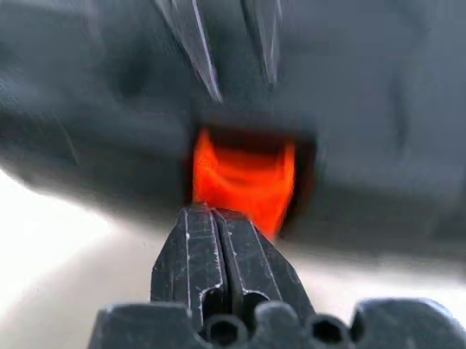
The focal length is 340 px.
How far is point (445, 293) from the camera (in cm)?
12.7
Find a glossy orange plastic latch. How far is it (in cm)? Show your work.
Location: (251, 183)
Opposite edges: (194, 177), (292, 193)
Size in pixels = sqrt((292 - 194)^2 + (193 - 177)^2) = 99 px
Physical size ≈ 2.6 cm
Distance = focal length * physical size / size in pixels = 340 * 2.6 / 99 = 8.9 cm
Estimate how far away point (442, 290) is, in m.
0.127
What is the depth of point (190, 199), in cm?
10.4
